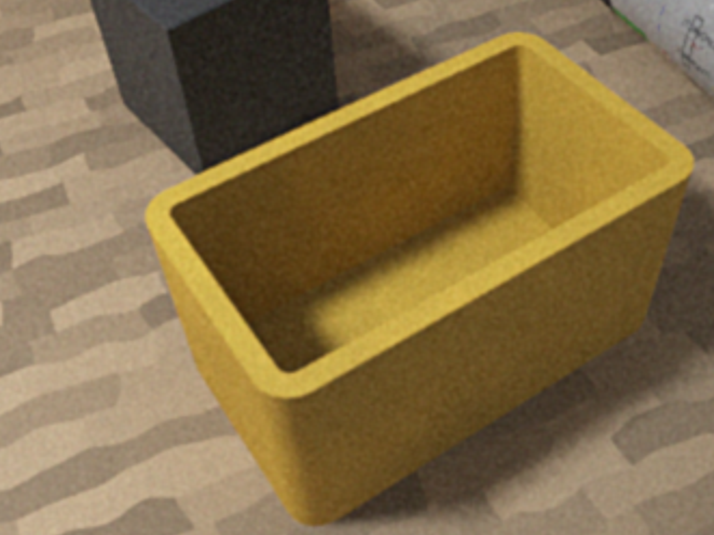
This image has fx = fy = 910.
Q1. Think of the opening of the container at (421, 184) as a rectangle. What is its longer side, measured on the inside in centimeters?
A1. 13.0 cm

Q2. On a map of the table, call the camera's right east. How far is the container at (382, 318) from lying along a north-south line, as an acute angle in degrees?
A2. 61 degrees

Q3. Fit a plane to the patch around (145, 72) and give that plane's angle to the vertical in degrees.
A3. 0 degrees

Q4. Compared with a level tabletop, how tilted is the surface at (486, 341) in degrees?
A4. 90 degrees

